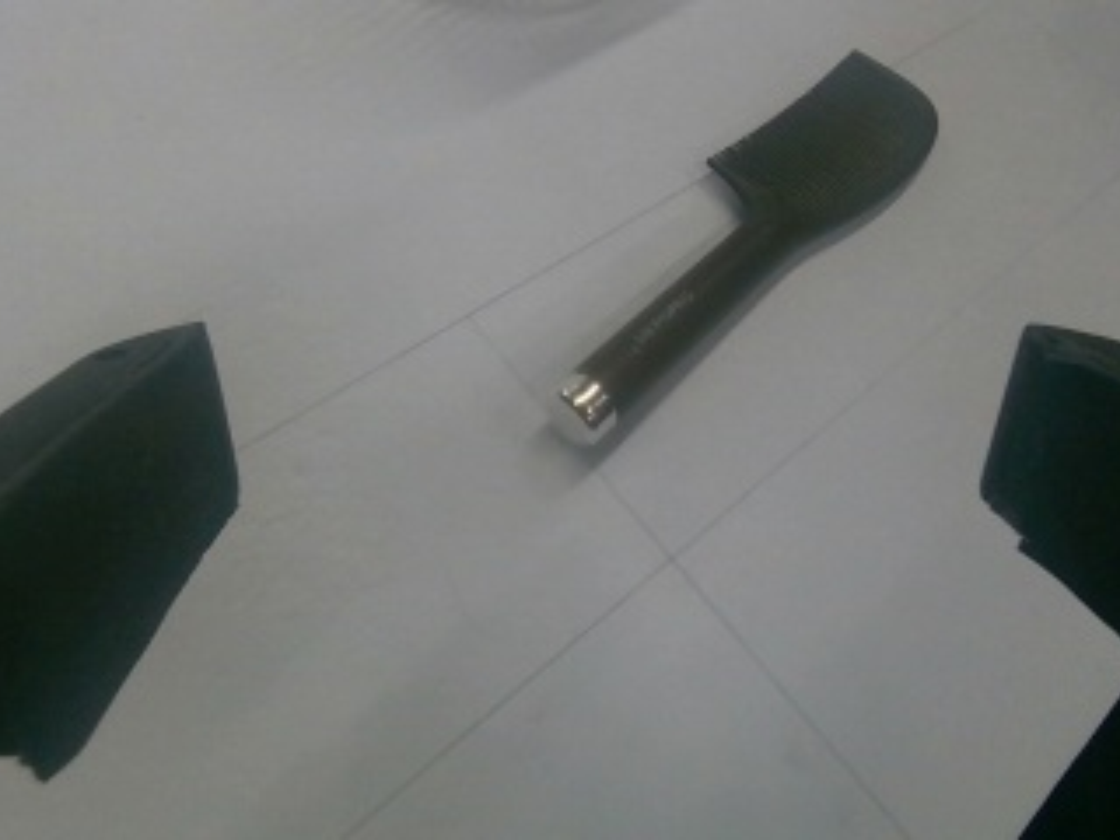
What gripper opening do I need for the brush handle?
0.7 inches

